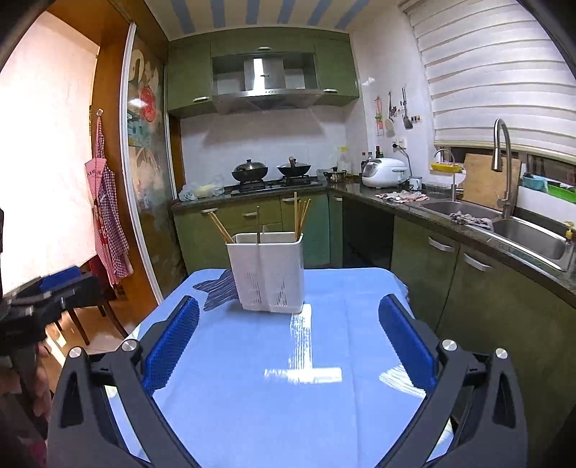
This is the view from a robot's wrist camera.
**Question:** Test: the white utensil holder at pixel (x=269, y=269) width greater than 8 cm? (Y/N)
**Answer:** Y

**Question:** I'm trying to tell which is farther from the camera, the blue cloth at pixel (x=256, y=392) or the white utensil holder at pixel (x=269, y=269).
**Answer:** The white utensil holder

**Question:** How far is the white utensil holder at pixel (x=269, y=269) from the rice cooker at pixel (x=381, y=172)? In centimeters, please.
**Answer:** 127.5 cm

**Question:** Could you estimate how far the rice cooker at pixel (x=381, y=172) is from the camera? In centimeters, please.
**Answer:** 137.0 cm

